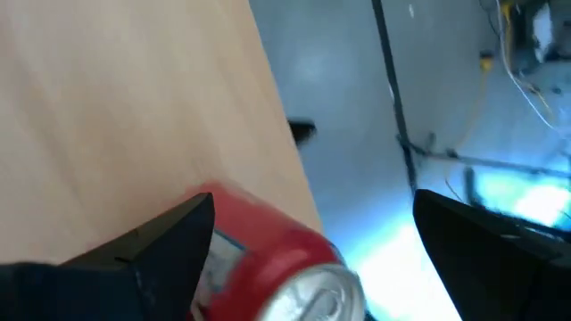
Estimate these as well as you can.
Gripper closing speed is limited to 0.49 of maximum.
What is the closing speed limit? The closing speed limit is 0.49 of maximum.
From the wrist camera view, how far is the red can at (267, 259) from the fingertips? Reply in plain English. It measures 2.9 centimeters.
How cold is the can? Can't tell from a photo.
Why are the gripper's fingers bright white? They aren't white; the gripper's fingers are black.
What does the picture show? A blurry close view of a red can with a silver end between dark gripper fingers, beside a light wood-coloured surface with a bluish-grey floor and cables beyond.
